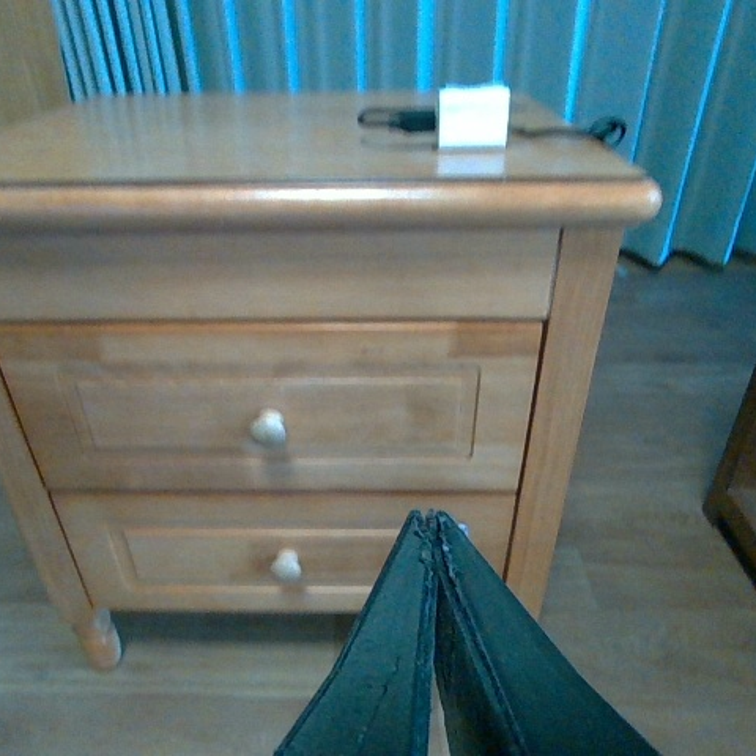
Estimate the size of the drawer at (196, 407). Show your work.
Real size ~ 36.5 cm
Endpoints: (16, 407), (529, 407)
Size in pixels = 529 - 16 = 513 px
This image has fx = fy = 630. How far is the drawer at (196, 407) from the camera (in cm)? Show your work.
Distance = focal length * real size / size in pixels = 630 * 36.5 / 513 = 44.8 cm
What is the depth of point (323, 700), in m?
0.062
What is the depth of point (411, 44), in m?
1.373
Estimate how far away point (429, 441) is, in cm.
45.9
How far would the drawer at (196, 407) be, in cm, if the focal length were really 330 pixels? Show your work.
Distance = focal length * real size / size in pixels = 330 * 36.5 / 513 = 23.5 cm
